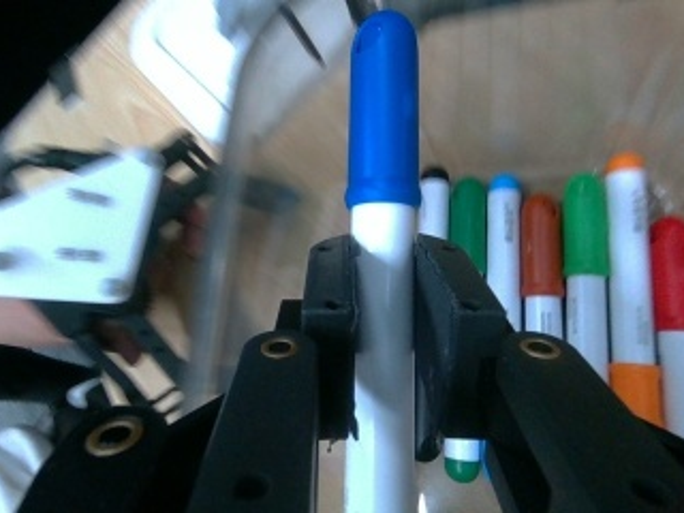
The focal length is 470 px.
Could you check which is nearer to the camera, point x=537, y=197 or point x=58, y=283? point x=58, y=283
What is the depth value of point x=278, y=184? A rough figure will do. 29 cm
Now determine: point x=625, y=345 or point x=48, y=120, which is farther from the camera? point x=48, y=120
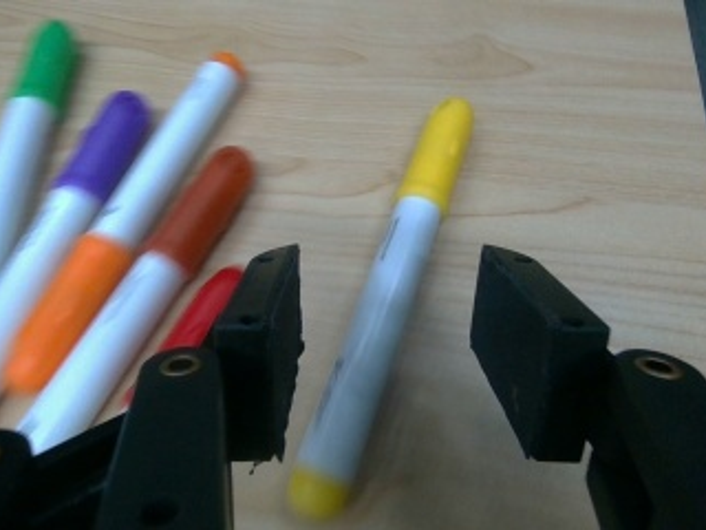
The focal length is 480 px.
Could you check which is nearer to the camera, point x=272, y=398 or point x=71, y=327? point x=272, y=398
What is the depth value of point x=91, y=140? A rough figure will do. 16 cm
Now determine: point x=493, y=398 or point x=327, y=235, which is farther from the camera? point x=327, y=235
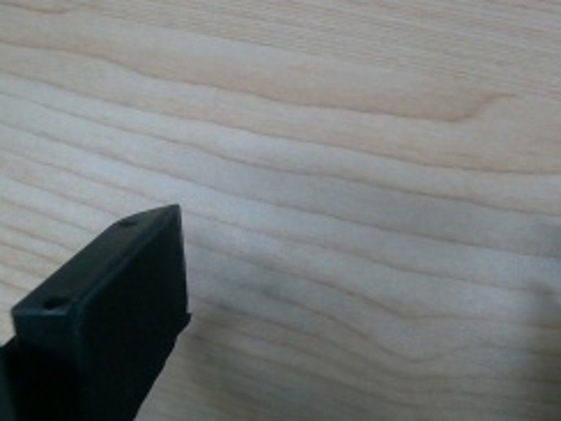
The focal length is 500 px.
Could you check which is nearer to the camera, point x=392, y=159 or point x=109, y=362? point x=109, y=362
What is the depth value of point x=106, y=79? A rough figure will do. 15 cm
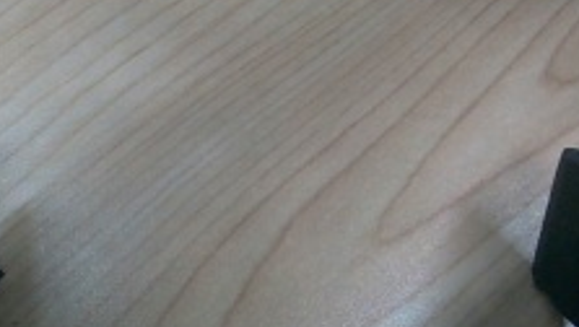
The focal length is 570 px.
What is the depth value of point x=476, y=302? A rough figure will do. 10 cm
